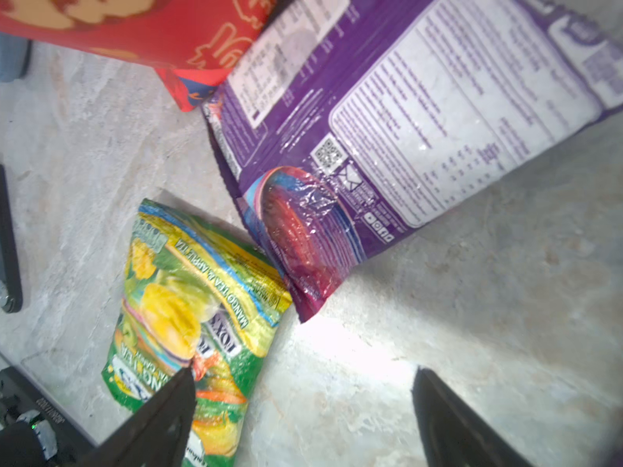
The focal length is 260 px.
(1) does the point at (345, 278) exceed 27 cm in distance from the camera
Yes or no?
Solution: No.
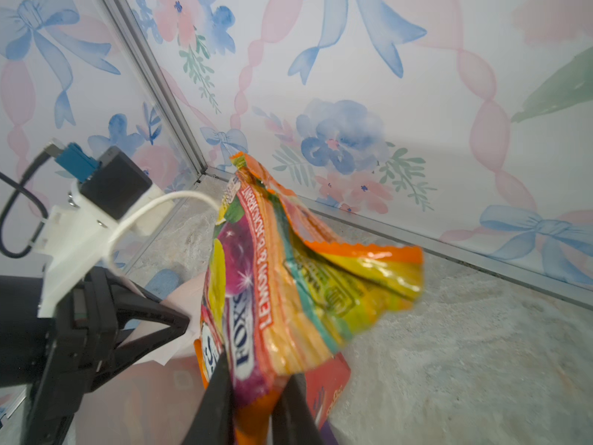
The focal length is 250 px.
(2) does the point at (248, 57) exceed 29 cm in distance from the camera
Yes or no?
Solution: Yes.
